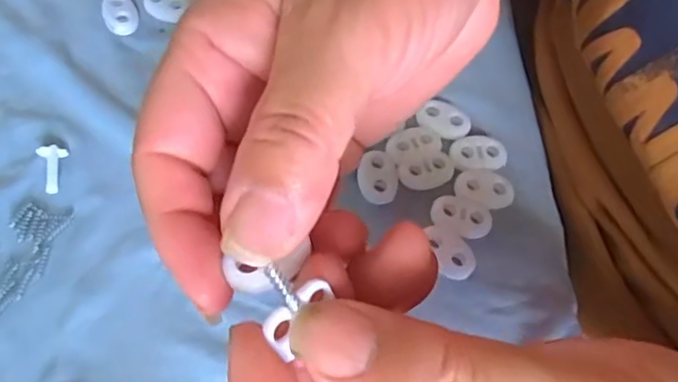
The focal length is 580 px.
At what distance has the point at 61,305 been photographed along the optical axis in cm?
19.1

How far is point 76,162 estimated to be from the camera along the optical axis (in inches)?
8.46

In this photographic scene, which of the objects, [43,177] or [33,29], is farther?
[33,29]

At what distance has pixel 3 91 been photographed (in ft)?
0.736

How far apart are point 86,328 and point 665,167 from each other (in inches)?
7.48

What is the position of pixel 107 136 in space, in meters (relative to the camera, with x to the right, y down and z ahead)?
(-0.093, -0.022, 0.221)

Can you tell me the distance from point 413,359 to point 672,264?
0.137 metres

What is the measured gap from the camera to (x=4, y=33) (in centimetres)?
23.4

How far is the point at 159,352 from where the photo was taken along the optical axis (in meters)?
0.189

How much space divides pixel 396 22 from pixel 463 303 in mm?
120

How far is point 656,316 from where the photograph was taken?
22.2 cm

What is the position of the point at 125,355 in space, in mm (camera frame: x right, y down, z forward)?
(-71, 55, 187)

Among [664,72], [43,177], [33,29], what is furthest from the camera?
[33,29]

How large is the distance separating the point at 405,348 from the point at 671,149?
0.384 feet

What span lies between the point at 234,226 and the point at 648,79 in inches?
5.47

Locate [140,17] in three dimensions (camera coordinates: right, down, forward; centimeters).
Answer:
(-9.0, -7.9, 24.9)

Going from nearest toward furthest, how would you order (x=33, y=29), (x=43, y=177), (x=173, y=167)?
(x=173, y=167) → (x=43, y=177) → (x=33, y=29)

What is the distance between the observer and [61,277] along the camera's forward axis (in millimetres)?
195

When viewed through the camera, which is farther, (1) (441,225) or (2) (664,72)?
(1) (441,225)

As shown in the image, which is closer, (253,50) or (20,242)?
(253,50)

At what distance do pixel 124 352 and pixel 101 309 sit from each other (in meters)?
0.017

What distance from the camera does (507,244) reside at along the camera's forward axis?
0.230 m

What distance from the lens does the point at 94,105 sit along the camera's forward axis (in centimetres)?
22.4
